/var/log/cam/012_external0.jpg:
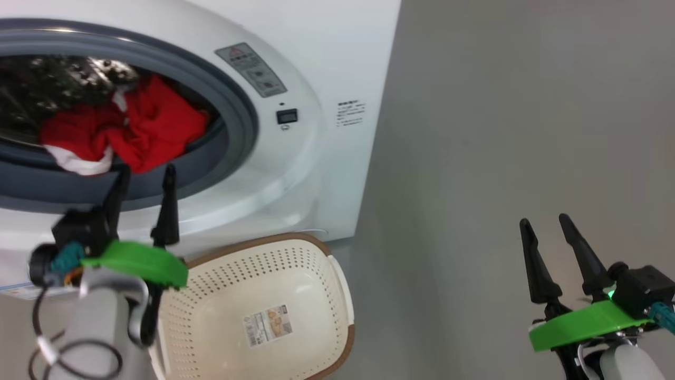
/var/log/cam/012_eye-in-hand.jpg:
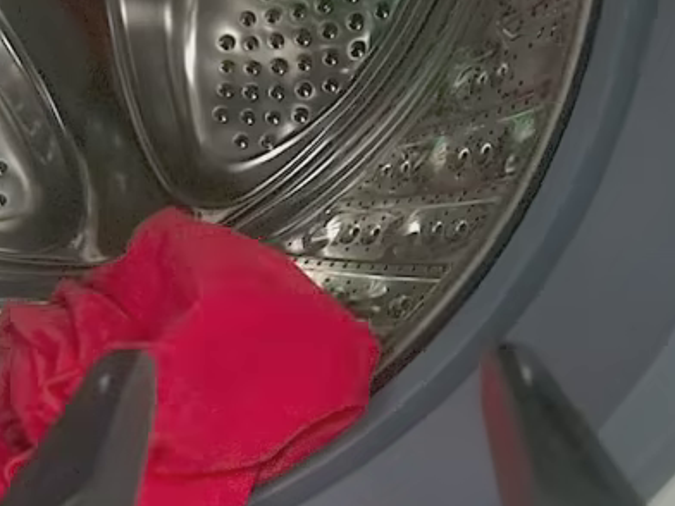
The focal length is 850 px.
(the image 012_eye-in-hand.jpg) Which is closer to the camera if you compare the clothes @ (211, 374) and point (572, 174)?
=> point (572, 174)
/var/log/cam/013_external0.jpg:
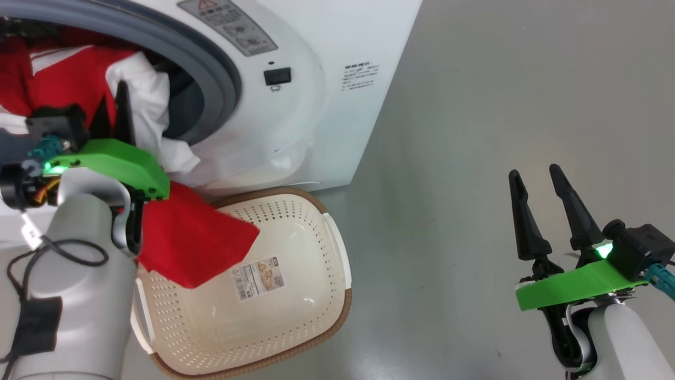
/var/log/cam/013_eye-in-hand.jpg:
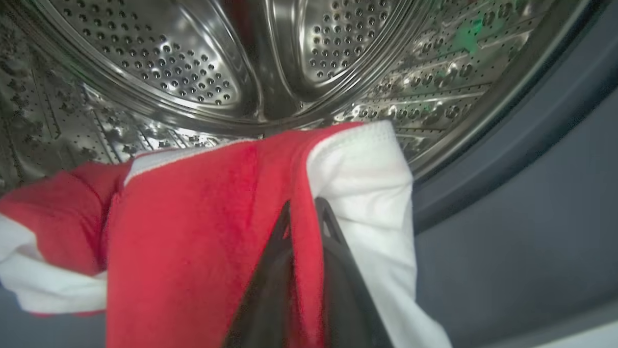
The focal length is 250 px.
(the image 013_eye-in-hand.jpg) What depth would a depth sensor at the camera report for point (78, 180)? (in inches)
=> 5.6 in
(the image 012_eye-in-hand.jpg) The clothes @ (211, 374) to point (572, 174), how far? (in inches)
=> 4.2 in
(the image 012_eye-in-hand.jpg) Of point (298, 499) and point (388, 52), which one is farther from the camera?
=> point (388, 52)
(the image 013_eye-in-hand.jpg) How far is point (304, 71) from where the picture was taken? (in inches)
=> 13.7 in
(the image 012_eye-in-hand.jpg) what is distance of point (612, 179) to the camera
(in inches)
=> 6.6 in
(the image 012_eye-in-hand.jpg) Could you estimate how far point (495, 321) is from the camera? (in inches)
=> 8.3 in
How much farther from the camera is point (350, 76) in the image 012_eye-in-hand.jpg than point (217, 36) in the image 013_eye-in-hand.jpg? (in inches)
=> 6.2 in
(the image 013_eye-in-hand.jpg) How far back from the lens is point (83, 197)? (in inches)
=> 5.2 in
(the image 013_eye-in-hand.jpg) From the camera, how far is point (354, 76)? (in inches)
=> 13.7 in
